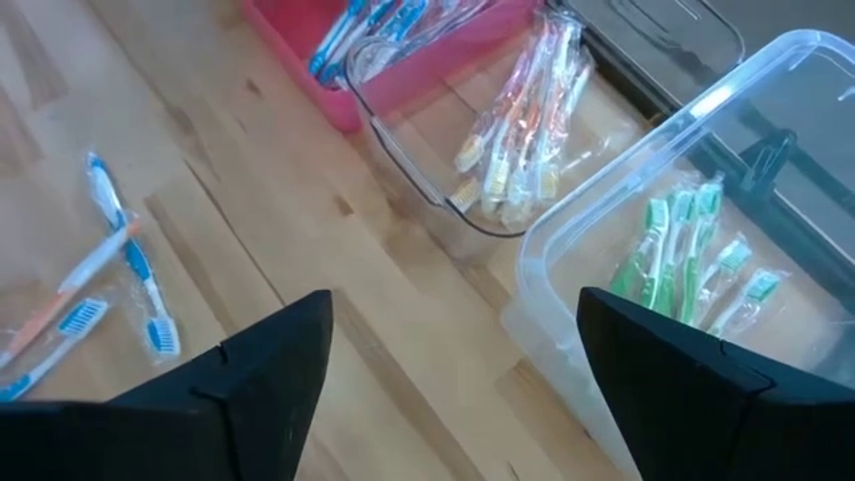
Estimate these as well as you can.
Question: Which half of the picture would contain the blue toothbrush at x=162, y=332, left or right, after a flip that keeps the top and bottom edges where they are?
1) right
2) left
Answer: 1)

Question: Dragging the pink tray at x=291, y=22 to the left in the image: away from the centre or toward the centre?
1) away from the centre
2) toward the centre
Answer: 1)

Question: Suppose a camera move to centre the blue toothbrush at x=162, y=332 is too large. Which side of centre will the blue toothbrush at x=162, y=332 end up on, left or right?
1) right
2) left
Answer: 1)

